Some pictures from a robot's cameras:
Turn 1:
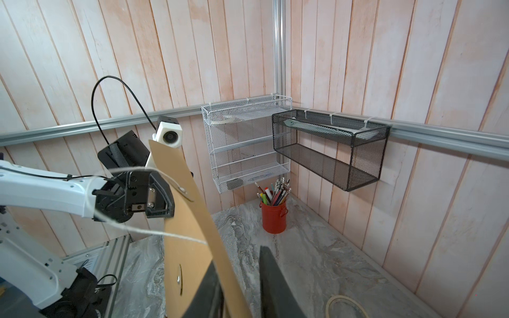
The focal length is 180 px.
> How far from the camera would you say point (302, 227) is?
26 inches
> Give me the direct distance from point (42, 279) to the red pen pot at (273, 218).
23 inches
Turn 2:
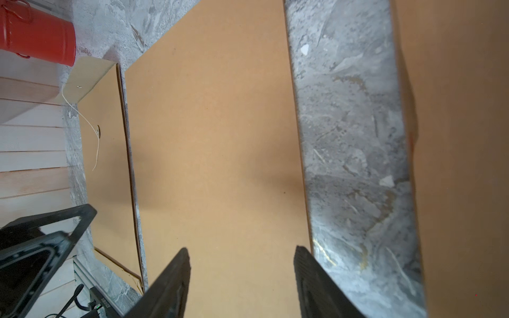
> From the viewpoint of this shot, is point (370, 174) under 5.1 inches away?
yep
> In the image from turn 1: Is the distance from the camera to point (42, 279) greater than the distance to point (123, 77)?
nope
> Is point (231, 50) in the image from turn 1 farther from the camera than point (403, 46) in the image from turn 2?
yep
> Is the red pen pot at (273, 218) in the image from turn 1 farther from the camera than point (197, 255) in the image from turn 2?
yep
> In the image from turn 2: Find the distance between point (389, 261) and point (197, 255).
7 inches
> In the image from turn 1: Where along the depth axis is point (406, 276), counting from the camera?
19 inches
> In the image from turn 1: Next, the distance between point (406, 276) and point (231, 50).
34 inches
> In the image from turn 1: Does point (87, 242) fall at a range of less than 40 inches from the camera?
yep
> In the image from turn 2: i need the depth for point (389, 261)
4 inches
